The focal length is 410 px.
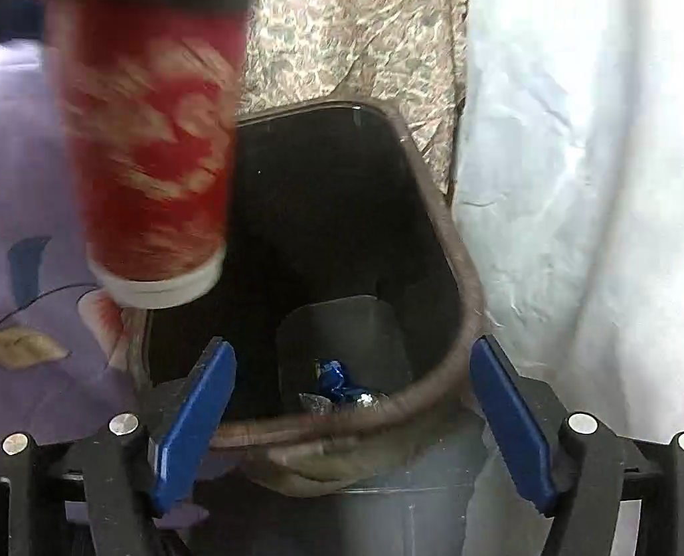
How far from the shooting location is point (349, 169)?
0.40m

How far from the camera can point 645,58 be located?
127mm

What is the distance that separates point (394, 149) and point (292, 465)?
0.836ft

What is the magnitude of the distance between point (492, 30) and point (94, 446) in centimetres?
39.6

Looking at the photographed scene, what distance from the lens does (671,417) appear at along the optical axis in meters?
0.11

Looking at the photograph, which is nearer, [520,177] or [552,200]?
[552,200]

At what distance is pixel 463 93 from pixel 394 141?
484 mm

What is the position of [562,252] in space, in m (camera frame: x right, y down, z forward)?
(0.175, -0.017, 0.293)

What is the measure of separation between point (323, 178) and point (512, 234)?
200mm

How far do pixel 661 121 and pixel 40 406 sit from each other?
1.074ft

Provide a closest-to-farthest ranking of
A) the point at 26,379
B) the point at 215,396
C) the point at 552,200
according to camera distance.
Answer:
the point at 215,396
the point at 26,379
the point at 552,200

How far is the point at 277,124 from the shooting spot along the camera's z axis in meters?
0.37

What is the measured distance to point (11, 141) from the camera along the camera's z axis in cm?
15.9

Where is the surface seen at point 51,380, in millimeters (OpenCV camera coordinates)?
(-157, 60, 176)

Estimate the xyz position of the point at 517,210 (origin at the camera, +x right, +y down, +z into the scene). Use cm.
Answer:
(16.3, -6.1, 35.2)

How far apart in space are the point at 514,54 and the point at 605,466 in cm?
33.2

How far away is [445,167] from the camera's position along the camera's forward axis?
79.3 cm

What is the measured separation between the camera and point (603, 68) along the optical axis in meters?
0.20

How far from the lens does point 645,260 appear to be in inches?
5.55

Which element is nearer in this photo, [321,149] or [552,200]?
[552,200]

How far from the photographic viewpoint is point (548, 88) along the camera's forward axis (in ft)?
0.86

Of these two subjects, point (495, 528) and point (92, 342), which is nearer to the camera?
point (92, 342)

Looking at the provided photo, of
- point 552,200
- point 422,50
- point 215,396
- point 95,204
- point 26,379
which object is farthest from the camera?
point 422,50
